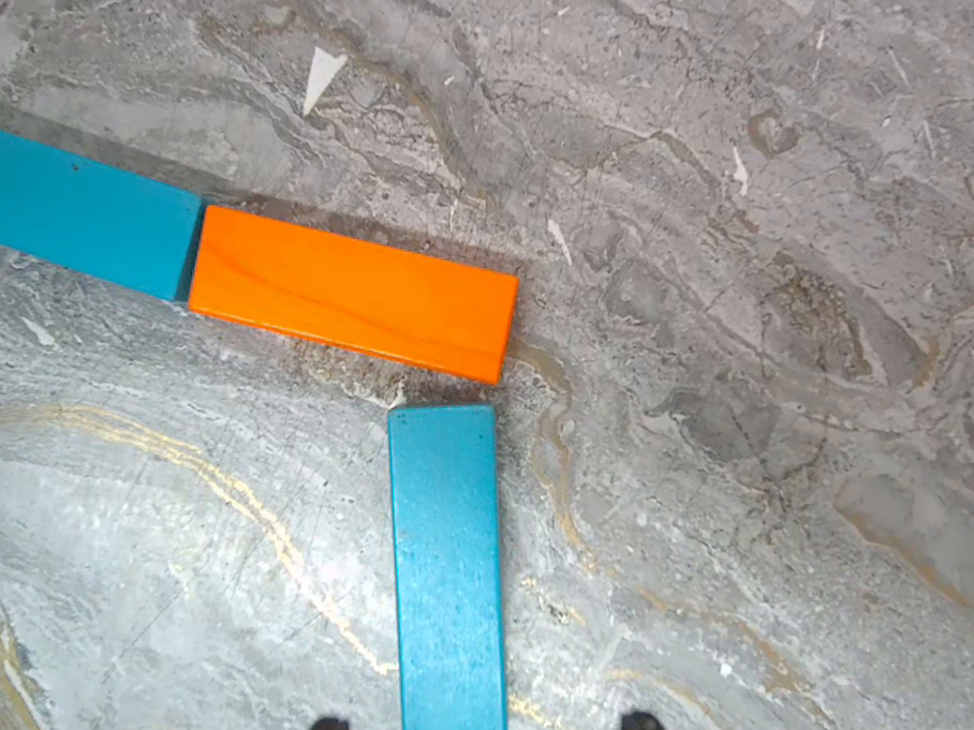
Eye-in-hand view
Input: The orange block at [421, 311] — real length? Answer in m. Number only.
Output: 0.091
